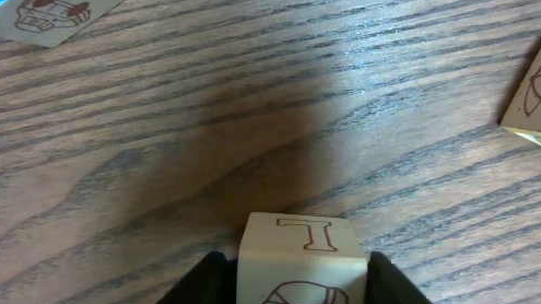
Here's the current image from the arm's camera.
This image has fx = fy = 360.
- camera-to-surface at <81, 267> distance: 119 mm
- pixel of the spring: Not in the image
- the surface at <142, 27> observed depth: 105 mm
